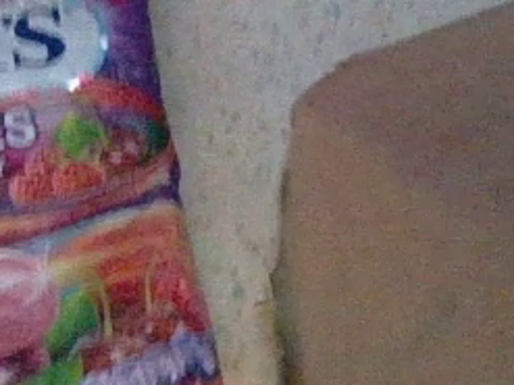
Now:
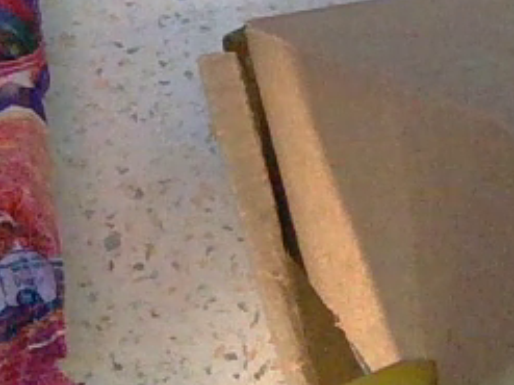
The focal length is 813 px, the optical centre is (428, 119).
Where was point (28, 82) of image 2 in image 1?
[166, 178]
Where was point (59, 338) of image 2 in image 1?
out of view
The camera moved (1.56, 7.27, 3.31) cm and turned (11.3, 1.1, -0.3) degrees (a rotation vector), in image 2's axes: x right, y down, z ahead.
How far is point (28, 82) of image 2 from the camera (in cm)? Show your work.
Same point in image 1: (166, 178)
Lens distortion: small
Without the rotation = (166, 178) rotated by (-11.3, -1.1, 0.3) degrees = (138, 343)
Parallax in y = 343 - 82 = 261 px
Pixels from centre = 343 - 119 = 224 px
Depth = (focal length * move down - pixels from centre * move ahead) / parallax = (813 * 7.27 - 224 * 3.31) / 261 = (5910.51 - 741.44) / 261 = 5169.07 / 261 = 19.8 cm
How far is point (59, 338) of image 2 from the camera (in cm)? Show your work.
Same point in image 1: out of view, so can't triangulate
Depth ~ 16.8 cm
